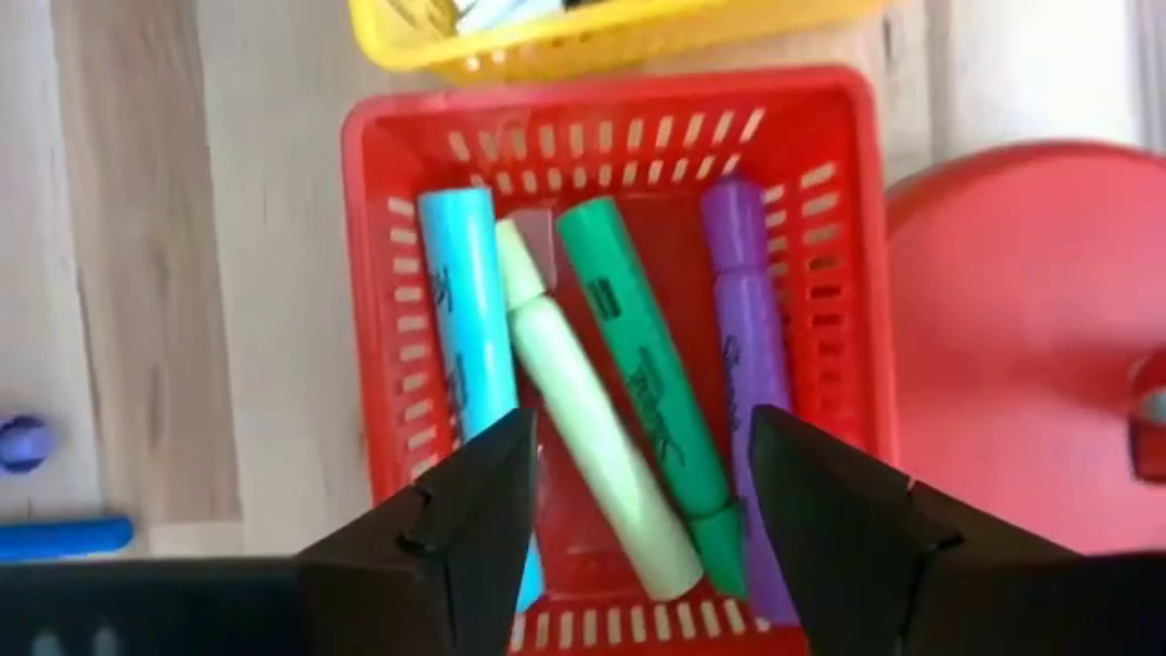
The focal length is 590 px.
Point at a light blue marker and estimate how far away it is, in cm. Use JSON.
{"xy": [463, 312], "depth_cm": 14.8}
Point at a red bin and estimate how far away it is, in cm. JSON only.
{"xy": [602, 92], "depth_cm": 12.3}
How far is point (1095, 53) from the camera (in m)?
0.180
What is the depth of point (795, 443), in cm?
8.6
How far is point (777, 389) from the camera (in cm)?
15.8
